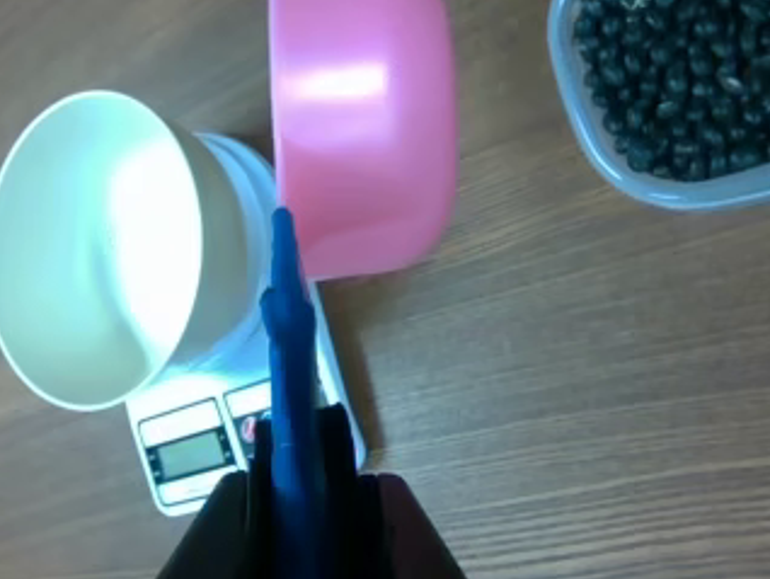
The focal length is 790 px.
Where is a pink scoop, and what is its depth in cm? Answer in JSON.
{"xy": [364, 117], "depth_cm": 13.7}
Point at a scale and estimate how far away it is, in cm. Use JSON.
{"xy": [197, 408], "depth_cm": 46.5}
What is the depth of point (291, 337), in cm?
9.8
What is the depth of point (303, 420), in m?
0.089
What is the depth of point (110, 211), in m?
0.481
